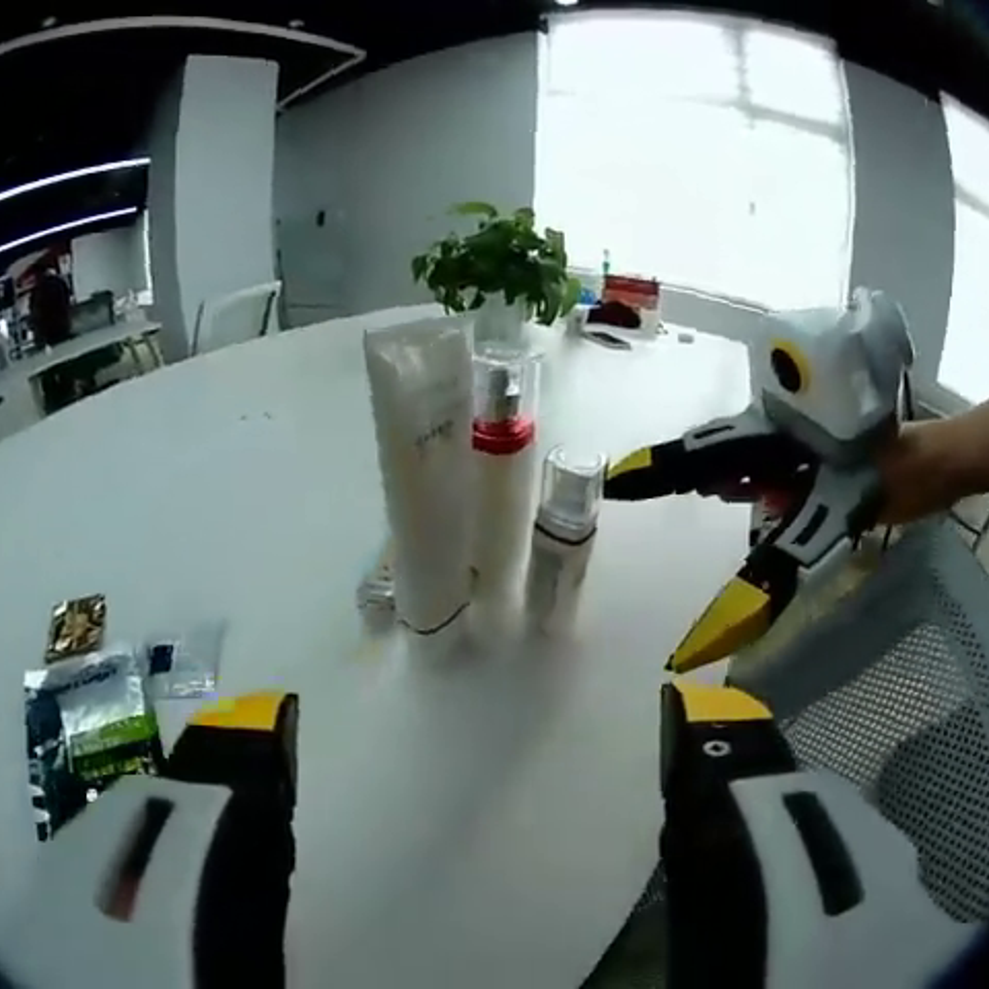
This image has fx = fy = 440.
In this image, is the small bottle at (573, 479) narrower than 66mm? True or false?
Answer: True.
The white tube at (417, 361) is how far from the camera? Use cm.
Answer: 15.5
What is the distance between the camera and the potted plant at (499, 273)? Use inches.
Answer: 33.2
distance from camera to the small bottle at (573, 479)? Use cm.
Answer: 20.3
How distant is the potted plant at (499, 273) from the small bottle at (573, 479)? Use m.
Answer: 0.788
